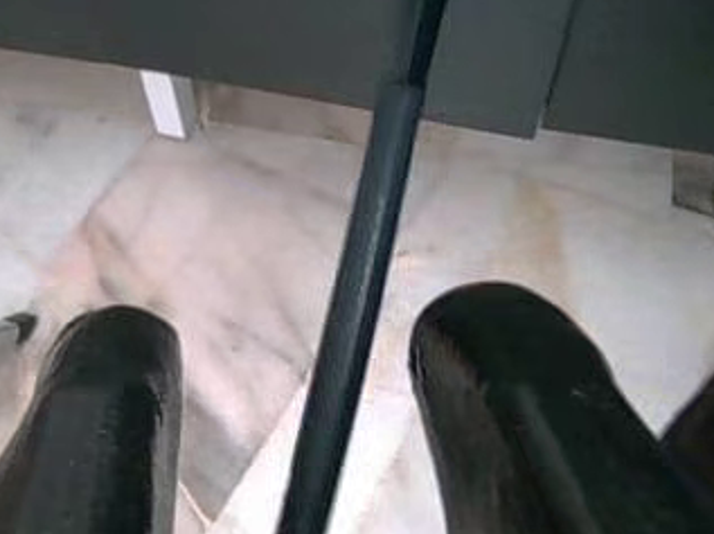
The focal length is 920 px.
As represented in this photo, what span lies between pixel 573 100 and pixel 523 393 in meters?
0.64

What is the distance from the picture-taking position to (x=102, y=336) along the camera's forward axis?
0.294 ft

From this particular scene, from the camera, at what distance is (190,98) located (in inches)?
38.63

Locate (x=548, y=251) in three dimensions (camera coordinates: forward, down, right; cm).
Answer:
(94.2, -1.5, 18.8)

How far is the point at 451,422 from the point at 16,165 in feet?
3.31

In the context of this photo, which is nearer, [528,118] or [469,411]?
[469,411]

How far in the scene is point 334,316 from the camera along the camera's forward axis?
0.352 feet

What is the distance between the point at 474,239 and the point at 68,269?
0.42m

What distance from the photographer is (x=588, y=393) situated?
0.256 feet

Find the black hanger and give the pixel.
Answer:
[347, 352]

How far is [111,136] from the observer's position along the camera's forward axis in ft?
3.36

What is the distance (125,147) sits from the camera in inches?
39.96

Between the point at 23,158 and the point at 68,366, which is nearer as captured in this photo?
the point at 68,366

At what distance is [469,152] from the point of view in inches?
39.53

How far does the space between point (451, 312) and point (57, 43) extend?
76.3 cm

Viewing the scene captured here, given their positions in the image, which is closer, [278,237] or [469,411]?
[469,411]

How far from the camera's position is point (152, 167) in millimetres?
1003

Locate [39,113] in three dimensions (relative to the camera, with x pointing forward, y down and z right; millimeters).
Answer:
(1042, -179, -369)
